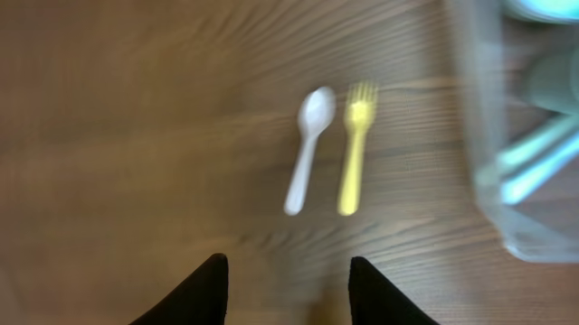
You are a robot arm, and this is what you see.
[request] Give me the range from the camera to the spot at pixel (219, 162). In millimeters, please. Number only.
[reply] 391
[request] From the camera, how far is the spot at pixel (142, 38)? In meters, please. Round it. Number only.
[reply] 0.37
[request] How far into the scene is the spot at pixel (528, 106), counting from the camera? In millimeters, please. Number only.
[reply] 306
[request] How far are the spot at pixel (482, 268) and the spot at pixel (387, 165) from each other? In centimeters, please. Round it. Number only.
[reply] 17
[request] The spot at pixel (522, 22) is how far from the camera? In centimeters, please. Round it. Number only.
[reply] 29
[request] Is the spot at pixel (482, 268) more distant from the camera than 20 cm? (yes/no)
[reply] Yes.
